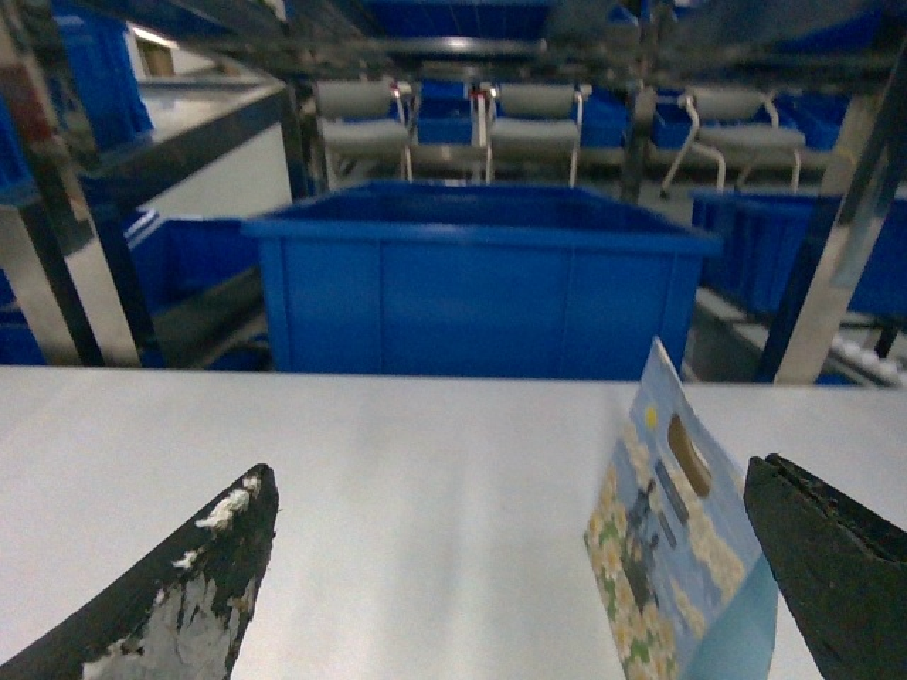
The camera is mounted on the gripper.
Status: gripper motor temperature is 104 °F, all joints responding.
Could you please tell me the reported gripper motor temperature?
The reported gripper motor temperature is 104 °F.
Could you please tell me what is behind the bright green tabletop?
The tabletop is actually white; blue bins are behind it.
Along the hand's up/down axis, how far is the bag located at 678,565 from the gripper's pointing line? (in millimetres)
down 145
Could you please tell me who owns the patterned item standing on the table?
I'm sorry, but the photo can't tell me who owns it.
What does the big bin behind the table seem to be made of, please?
It seems to be plastic.
